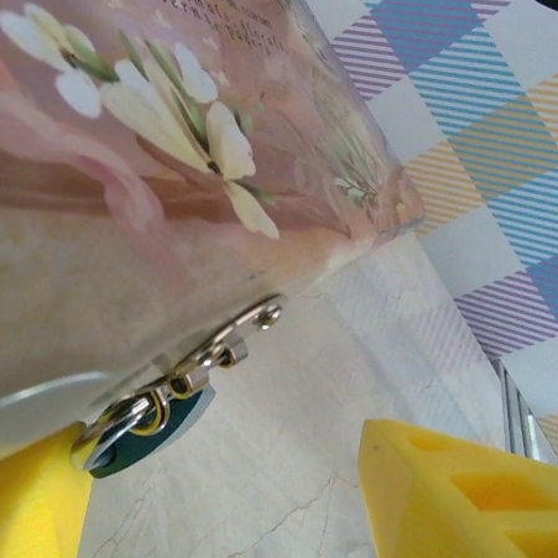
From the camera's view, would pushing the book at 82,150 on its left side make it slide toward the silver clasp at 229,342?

Yes

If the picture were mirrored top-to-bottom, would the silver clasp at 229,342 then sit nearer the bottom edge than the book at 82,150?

No

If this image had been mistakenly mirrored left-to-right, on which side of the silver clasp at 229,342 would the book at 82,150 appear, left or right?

Right

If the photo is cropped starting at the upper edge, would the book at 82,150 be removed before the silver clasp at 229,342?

Yes

